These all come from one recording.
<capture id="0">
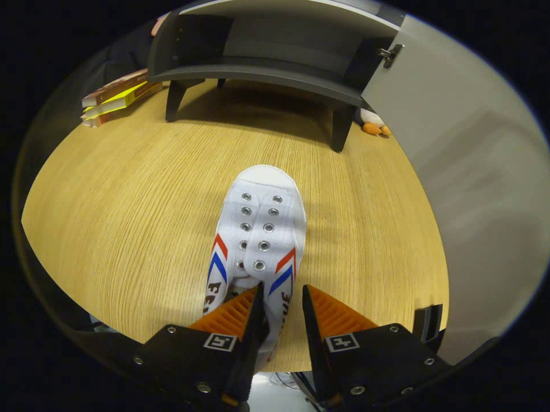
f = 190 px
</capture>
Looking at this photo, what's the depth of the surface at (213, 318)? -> 9.1 centimeters
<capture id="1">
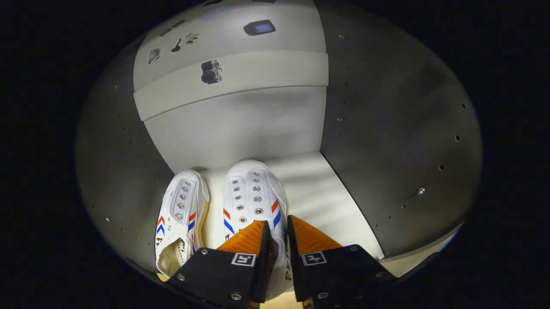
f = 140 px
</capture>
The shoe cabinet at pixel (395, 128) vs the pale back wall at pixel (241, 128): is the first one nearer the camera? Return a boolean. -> True
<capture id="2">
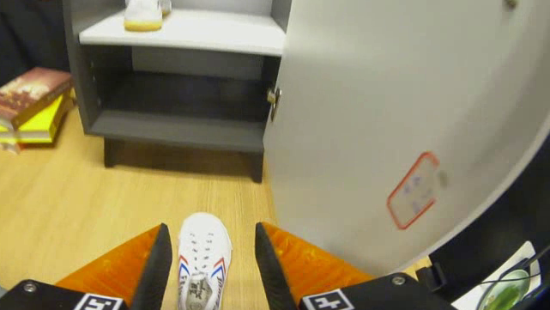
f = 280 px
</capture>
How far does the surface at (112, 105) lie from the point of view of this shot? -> 50.2 centimeters
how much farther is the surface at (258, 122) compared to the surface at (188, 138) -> 7.3 centimeters
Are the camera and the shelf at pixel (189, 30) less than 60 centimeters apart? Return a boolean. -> True
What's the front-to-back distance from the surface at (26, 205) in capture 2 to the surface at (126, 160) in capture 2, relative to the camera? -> 15.3 centimeters
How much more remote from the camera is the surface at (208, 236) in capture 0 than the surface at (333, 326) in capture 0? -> 10.8 centimeters
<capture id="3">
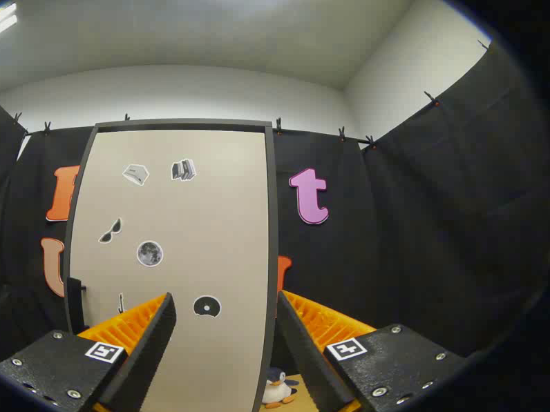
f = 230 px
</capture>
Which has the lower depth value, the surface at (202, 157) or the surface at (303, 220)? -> The surface at (202, 157)
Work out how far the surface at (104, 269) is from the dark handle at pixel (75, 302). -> 10.0 centimeters
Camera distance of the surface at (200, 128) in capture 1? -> 19.6 centimeters
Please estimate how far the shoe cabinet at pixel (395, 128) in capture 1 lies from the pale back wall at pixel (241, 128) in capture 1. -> 20.7 centimeters
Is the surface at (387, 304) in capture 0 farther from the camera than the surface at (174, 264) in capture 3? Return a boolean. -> False
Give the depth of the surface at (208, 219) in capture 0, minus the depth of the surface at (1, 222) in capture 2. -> -13.2 centimeters
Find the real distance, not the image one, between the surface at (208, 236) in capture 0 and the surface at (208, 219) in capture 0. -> 2.3 centimeters
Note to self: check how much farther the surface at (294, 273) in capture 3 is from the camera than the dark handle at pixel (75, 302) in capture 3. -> 61.1 centimeters
